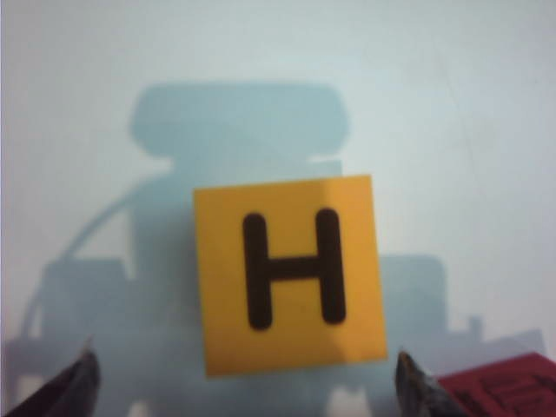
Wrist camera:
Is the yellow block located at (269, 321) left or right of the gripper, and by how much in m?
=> right by 0.005 meters
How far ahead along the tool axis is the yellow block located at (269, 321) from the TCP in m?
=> ~0.012 meters
